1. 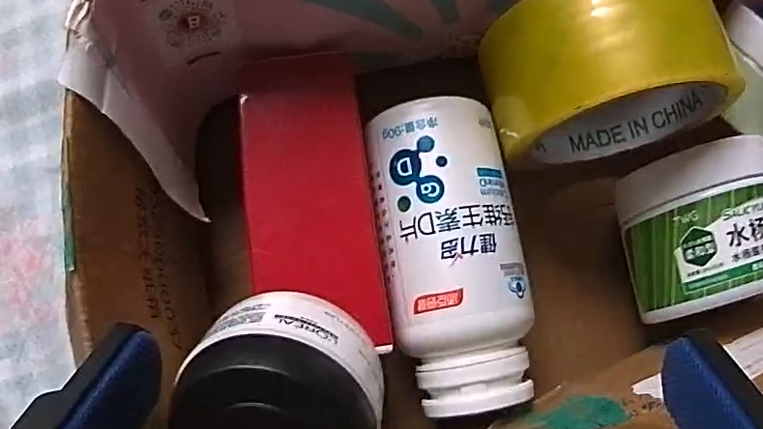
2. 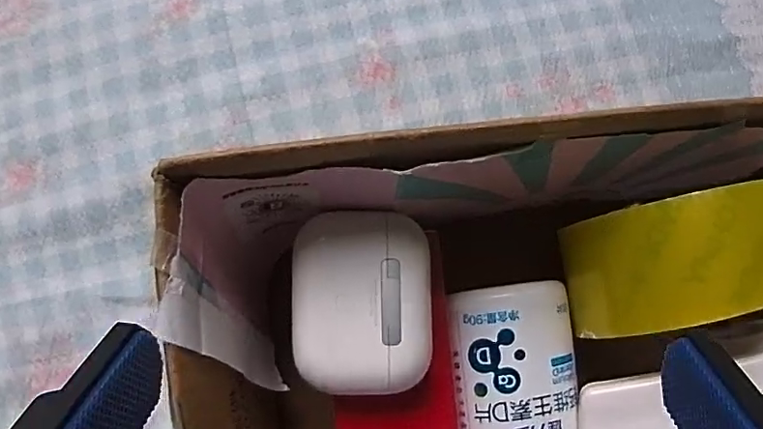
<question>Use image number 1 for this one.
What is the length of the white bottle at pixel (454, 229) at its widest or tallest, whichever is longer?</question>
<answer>About 109 millimetres.</answer>
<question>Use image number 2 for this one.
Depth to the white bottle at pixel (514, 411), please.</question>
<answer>196 millimetres, roughly.</answer>
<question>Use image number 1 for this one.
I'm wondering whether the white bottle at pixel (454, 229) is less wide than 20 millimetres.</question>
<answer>no</answer>
